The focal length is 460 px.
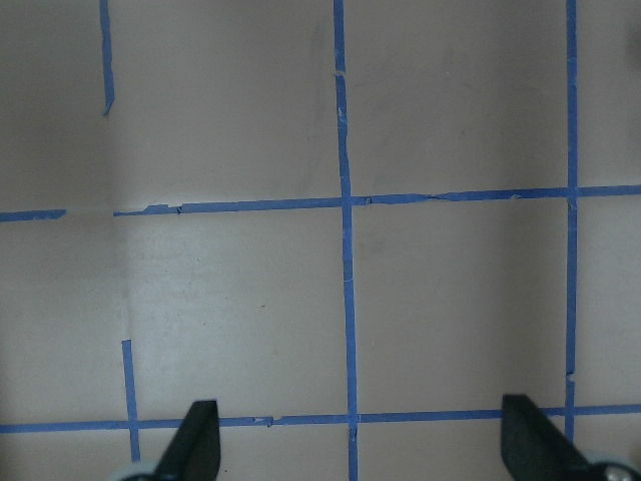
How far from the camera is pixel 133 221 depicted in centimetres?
49.4

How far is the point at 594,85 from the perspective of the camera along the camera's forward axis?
47.2 centimetres

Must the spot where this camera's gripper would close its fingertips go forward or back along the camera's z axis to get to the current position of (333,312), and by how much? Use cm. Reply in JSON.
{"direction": "forward", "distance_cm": 33.9}

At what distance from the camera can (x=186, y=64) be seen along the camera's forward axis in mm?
478

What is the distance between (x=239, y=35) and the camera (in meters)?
0.474

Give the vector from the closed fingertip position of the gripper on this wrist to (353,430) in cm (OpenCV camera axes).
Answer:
(1.8, 15.3, 35.1)

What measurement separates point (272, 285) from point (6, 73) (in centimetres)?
35.7

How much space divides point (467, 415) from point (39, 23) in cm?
61.6

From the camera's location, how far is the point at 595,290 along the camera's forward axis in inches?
19.35

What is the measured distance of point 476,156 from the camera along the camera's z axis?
0.481 meters

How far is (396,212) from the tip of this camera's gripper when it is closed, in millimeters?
345

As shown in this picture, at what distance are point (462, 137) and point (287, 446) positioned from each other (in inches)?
15.10

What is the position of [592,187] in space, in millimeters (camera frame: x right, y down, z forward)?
(277, -52, 482)

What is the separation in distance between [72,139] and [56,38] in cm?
10.5

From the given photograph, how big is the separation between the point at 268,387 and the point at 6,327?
0.296m

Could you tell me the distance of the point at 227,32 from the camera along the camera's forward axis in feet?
1.557

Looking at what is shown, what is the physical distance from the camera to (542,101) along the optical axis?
18.70 inches

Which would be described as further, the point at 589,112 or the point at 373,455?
the point at 373,455

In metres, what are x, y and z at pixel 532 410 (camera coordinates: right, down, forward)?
(0.059, 0.049, 0.132)

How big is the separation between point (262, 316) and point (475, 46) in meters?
0.357

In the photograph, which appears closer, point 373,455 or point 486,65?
point 486,65

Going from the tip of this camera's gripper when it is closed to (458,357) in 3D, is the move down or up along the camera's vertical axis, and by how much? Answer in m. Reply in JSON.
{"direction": "down", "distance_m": 0.070}

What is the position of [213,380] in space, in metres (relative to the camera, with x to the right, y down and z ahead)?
(-0.124, 0.157, 0.508)

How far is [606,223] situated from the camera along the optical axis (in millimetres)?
485
